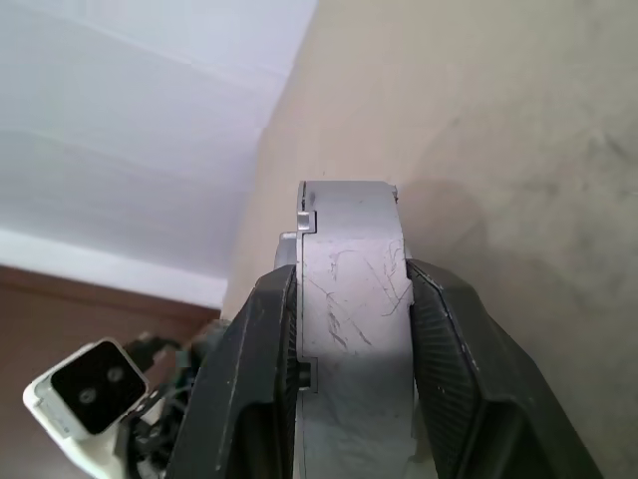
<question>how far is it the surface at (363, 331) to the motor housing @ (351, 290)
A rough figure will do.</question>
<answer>1 centimetre</answer>
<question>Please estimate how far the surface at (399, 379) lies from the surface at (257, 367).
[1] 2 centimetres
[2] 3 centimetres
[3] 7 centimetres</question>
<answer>2</answer>
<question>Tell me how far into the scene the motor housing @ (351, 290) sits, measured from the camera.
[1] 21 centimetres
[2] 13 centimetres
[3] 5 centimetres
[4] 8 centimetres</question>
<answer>4</answer>
